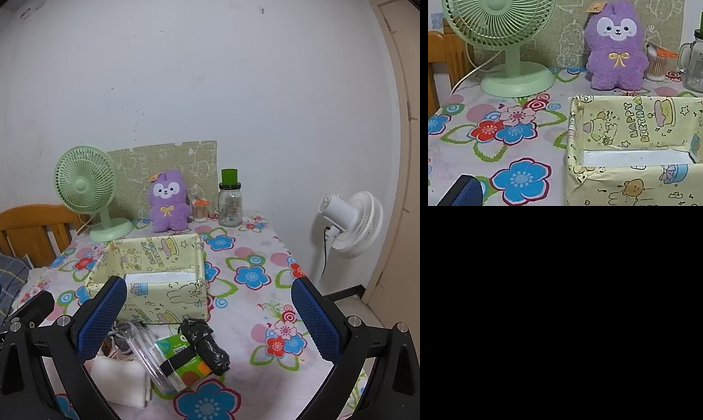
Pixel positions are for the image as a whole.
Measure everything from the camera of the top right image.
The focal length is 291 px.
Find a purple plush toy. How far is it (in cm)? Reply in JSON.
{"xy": [617, 54], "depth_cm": 62.6}
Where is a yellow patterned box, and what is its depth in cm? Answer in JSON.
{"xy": [654, 167], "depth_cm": 26.3}
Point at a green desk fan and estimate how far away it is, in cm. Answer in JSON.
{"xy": [501, 15], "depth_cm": 47.9}
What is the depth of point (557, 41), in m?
0.738
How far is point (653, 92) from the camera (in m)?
0.644
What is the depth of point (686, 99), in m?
0.402
